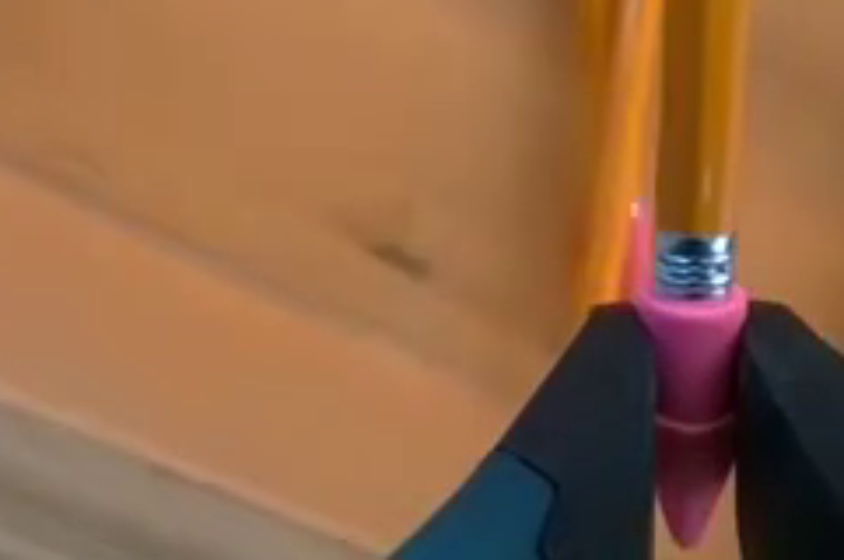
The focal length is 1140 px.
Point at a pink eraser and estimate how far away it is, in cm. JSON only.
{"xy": [691, 323], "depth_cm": 9.7}
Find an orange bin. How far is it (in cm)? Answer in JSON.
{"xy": [85, 89], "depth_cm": 19.3}
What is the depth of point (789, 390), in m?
0.086
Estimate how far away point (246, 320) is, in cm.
20.3
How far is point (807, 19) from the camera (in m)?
0.216
